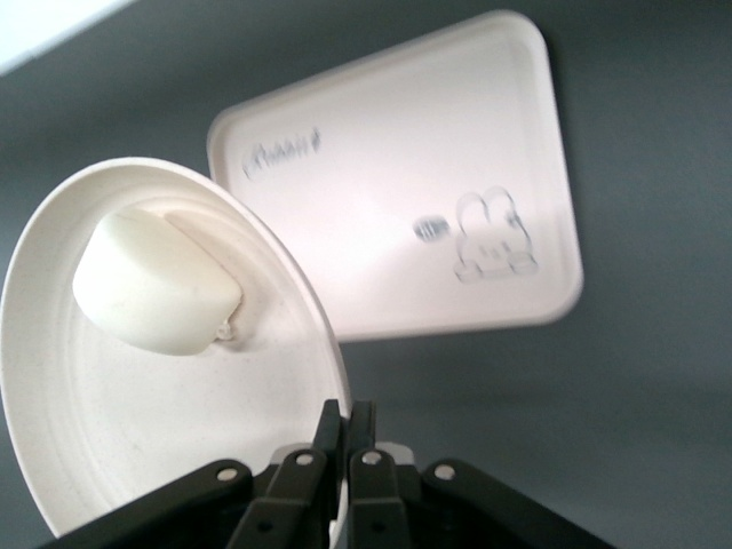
Quick one: depth of the plate @ (104, 458)? A rough figure will do. Answer: The camera is 22 centimetres from the plate @ (104, 458).
Please tell me whether the bun @ (154, 295) or the tray @ (389, 216) is farther from the camera. Answer: The tray lies farther out.
The bun @ (154, 295) to the plate @ (104, 458), how far? A rough figure will do. Answer: Looks like 11 centimetres.
Is point (48, 438) nearer than 48 centimetres to the camera or not? Answer: Yes
Which one's further back, point (165, 311) or point (102, 333)? Answer: That's point (102, 333).
From this vantage point, how far off is point (716, 220)? A rough figure will do. Answer: It's 28 centimetres away.
